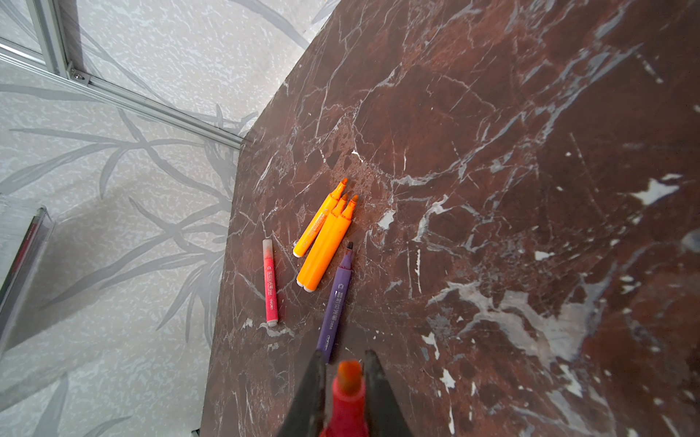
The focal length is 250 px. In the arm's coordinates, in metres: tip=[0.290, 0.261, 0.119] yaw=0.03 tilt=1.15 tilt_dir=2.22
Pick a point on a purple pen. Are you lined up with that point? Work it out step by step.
Purple pen: pixel (339, 292)
Where the gripper would land, going straight down: (472, 344)
Gap right in the picture ≈ -0.119 m
Gap up in the picture ≈ 0.040 m
Picture right, in the arm's axes = (cos(yaw), sin(yaw)) = (cos(0.03), sin(0.03)) = (1.000, 0.030)
Picture up, in the arm's axes = (-sin(yaw), cos(yaw)) = (-0.030, 1.000)
Move = gap right × picture right + gap up × picture up = -0.119 × (1.000, 0.030) + 0.040 × (-0.030, 1.000) = (-0.120, 0.036) m
Target = tip + move = (0.290, 0.261) + (-0.120, 0.036) = (0.170, 0.297) m
Distance to move = √((-0.120)² + 0.036²) = 0.125 m
Lined up (within 0.02 m)? 0.125 ≥ 0.02, so no
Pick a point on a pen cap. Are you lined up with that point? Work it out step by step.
Pen cap: pixel (266, 241)
Where the gripper would land, going straight down: (472, 344)
Gap right in the picture ≈ -0.312 m
Gap up in the picture ≈ 0.134 m
Picture right, in the arm's axes = (cos(yaw), sin(yaw)) = (cos(0.03), sin(0.03)) = (1.000, 0.030)
Picture up, in the arm's axes = (-sin(yaw), cos(yaw)) = (-0.030, 1.000)
Move = gap right × picture right + gap up × picture up = -0.312 × (1.000, 0.030) + 0.134 × (-0.030, 1.000) = (-0.316, 0.125) m
Target = tip + move = (0.290, 0.261) + (-0.316, 0.125) = (-0.026, 0.386) m
Distance to move = √((-0.316)² + 0.125²) = 0.340 m
Lined up (within 0.02 m)? 0.340 ≥ 0.02, so no
